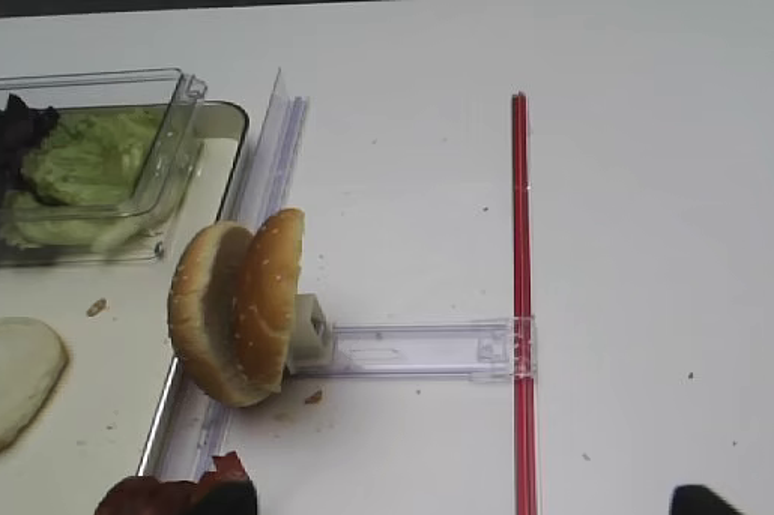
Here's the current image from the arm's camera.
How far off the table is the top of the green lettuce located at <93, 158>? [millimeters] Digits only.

28

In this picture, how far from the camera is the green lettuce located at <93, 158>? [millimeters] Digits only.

487

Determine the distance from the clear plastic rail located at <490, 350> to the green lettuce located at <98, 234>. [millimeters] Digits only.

258

